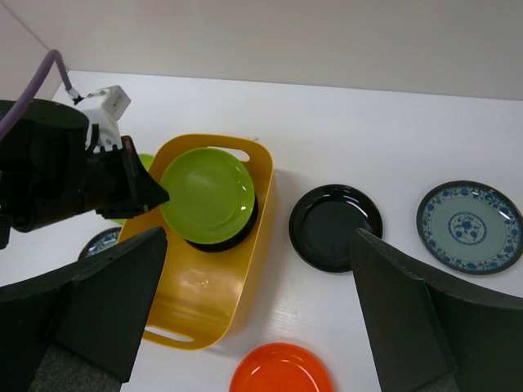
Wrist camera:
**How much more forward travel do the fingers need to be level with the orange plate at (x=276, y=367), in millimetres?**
25 millimetres

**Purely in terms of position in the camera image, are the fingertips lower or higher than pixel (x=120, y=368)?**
higher

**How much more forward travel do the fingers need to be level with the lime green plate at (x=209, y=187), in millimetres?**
263 millimetres

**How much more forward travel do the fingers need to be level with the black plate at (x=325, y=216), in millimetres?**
239 millimetres

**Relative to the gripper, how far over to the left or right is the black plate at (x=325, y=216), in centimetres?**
10.0 centimetres right

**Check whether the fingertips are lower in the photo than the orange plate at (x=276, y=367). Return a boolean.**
false

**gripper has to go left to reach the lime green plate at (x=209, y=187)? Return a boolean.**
true

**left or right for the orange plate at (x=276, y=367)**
right

